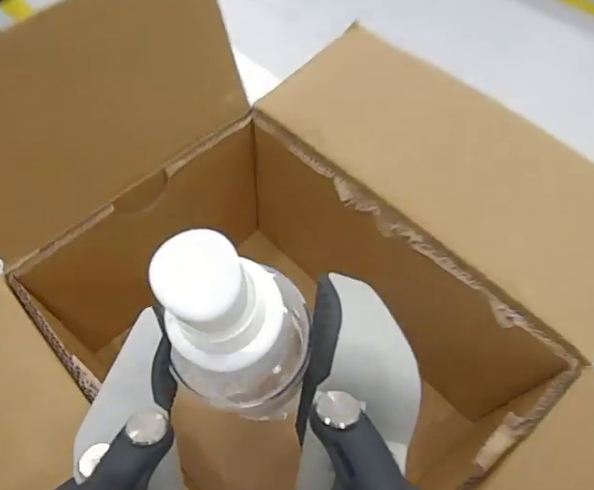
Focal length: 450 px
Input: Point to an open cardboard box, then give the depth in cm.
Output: 419,266, 32.8cm
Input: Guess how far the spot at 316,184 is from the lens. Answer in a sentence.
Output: I'd say 36.7cm.
